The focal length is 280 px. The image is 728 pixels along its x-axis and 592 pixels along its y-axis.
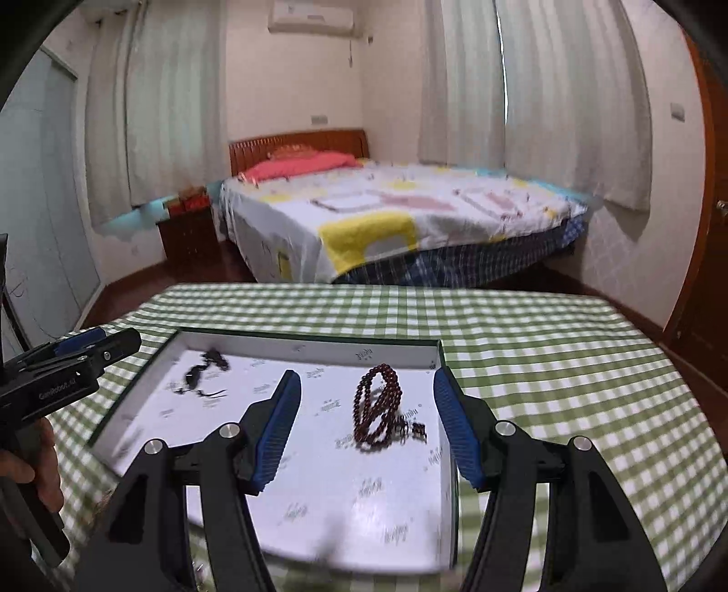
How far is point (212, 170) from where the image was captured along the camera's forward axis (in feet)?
6.067

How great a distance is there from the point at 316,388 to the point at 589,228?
1615mm

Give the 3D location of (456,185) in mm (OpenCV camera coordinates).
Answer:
(370, -502, 1044)

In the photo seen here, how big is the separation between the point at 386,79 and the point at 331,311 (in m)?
2.658

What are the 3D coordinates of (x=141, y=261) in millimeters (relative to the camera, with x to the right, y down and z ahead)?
(-2016, -393, 1856)

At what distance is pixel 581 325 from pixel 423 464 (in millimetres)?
329

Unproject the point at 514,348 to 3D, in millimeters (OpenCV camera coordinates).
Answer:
(181, 52, 307)

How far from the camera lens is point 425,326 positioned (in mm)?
375

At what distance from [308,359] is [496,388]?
20.2cm

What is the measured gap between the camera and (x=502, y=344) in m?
0.313

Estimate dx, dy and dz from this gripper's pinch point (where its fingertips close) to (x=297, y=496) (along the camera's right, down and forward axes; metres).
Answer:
(-0.054, 0.107, 0.041)

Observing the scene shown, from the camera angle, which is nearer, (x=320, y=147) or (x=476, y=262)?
(x=476, y=262)

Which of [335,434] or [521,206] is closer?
[335,434]

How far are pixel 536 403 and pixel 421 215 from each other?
47.8 cm

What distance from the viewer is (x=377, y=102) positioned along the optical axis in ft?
7.225

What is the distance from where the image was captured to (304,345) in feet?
0.959

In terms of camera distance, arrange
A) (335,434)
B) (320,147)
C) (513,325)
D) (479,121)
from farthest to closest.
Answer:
(320,147)
(479,121)
(513,325)
(335,434)

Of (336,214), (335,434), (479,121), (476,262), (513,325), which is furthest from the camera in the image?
(479,121)

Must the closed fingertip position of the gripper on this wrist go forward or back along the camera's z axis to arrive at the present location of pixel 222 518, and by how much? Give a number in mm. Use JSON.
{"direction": "back", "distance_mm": 88}

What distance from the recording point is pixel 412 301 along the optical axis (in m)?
0.436

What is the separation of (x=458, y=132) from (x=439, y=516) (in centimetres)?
199.9

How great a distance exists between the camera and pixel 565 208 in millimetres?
1016

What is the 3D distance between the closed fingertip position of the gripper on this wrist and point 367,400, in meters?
0.118

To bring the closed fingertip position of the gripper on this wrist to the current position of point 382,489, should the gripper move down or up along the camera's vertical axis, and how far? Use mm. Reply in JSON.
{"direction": "down", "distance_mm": 100}

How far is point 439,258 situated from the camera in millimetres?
642

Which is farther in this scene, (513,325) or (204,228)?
(204,228)

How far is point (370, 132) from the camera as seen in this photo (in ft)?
8.089
